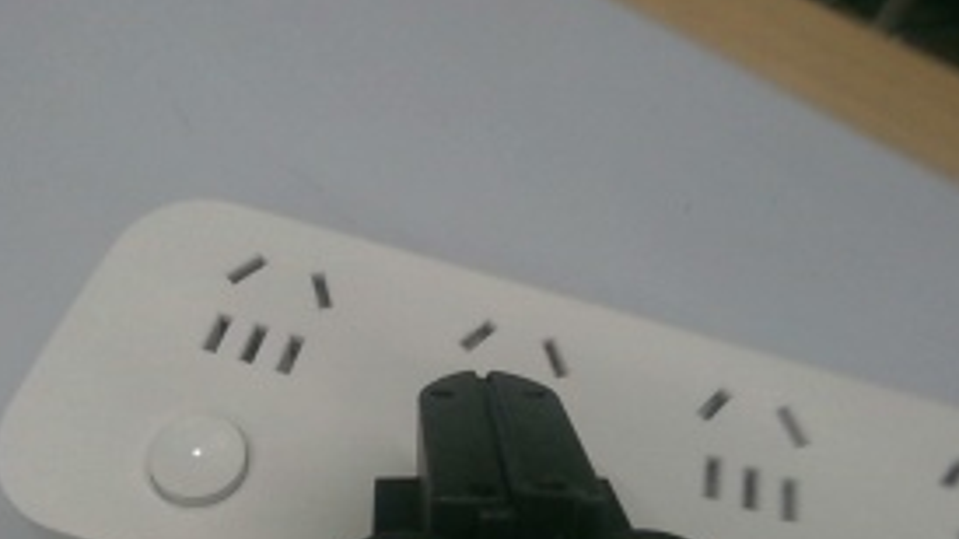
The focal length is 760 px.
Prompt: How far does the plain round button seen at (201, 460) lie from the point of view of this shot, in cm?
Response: Estimated at 11.1 centimetres.

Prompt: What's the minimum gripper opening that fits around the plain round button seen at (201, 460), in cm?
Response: I'd put it at 1.4 centimetres.

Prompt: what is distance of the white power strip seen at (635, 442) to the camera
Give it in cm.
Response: I'd estimate 12.3 centimetres.

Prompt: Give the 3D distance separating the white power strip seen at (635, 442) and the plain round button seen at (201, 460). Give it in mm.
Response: I'd say 68 millimetres.

